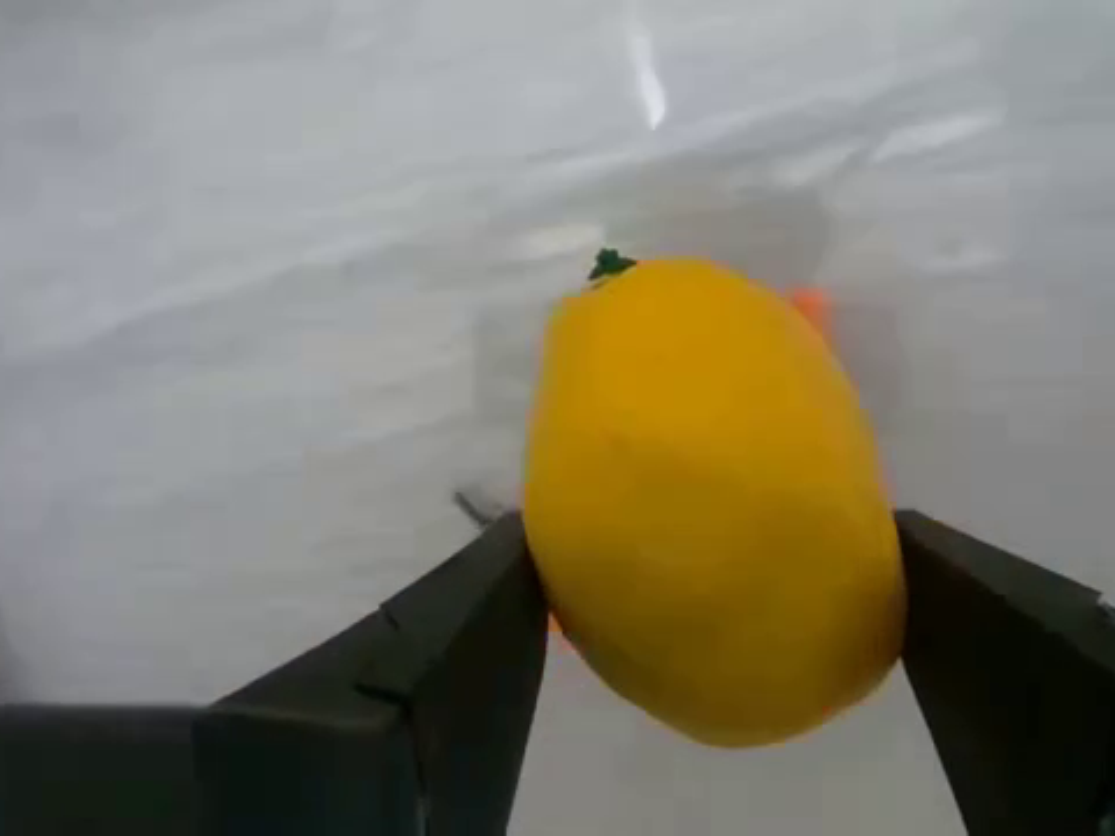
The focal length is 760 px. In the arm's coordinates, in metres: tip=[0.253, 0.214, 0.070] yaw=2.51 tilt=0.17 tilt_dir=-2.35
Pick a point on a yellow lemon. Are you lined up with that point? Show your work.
Yellow lemon: at (705, 502)
Spot straight below the gripper: (712, 557)
Offset right in the image: about -0.003 m
Offset up in the image: about 0.016 m
Image right, in the arm's axes = (cos(yaw), sin(yaw)) = (cos(2.51), sin(2.51)) = (-0.807, 0.590)
Image up, in the arm's axes = (-sin(yaw), cos(yaw)) = (-0.590, -0.807)
Move = offset right * image right + offset up * image up = -0.003 * (-0.807, 0.590) + 0.016 * (-0.590, -0.807) = (-0.007, -0.015) m
New position = tip + move = (0.253, 0.214) + (-0.007, -0.015) = (0.246, 0.199) m
Distance to move = sqrt((-0.007)^2 + (-0.015)^2) = 0.017 m
Lined up (within 0.02 m)? 0.017 < 0.02, so yes
